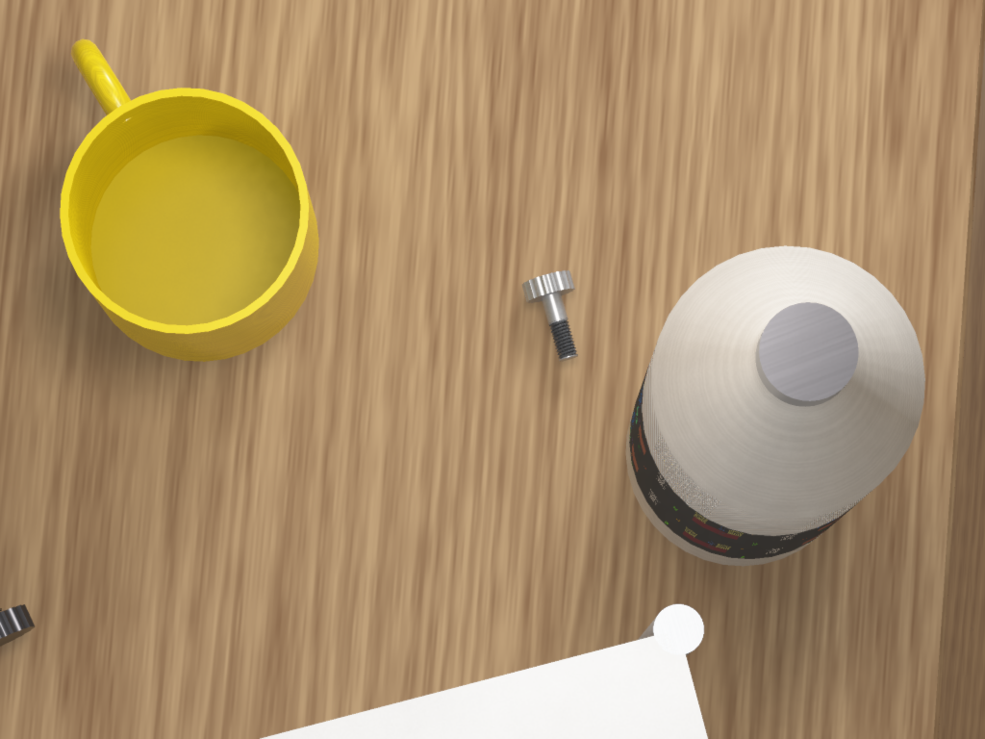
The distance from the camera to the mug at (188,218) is 1.46 metres.
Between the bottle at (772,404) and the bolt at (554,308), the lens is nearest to the bottle.
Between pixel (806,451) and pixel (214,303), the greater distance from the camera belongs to pixel (214,303).
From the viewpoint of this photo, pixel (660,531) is 1.45 metres away.
